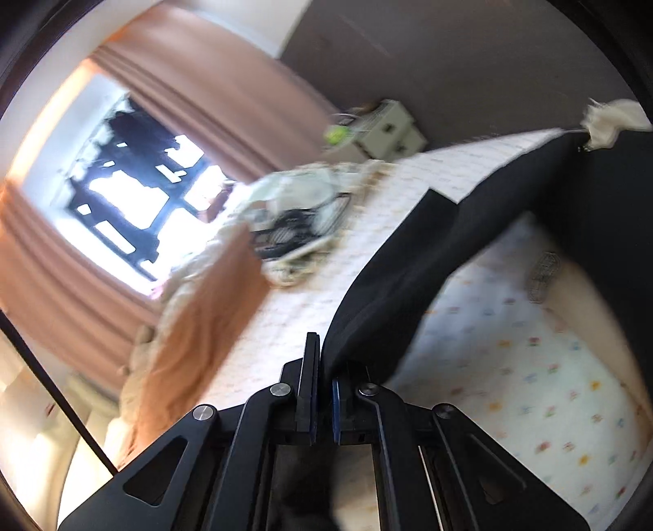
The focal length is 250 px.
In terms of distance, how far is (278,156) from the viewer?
4.471 ft

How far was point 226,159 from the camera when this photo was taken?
1254mm

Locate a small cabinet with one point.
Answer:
[388,131]

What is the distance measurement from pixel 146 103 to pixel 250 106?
67.3cm

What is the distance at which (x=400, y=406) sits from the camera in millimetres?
65

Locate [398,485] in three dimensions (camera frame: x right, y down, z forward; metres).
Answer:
(0.014, 0.040, 0.038)

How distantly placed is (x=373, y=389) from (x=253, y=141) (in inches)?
60.91

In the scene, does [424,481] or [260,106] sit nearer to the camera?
[424,481]

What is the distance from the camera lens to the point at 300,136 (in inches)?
54.41

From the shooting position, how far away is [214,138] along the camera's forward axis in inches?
47.05

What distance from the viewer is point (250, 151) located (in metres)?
1.301

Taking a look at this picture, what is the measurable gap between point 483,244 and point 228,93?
5.512ft

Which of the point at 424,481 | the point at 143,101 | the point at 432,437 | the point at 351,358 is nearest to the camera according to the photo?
the point at 424,481

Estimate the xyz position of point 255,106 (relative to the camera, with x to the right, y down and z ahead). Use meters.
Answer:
(-0.428, -1.061, 1.234)

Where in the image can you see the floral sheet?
(531,368)

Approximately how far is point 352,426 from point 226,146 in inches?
60.60

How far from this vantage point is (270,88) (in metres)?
1.235

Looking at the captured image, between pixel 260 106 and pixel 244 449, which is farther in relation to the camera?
pixel 260 106

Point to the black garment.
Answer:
(408, 278)

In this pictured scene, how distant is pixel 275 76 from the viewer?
122.4 centimetres
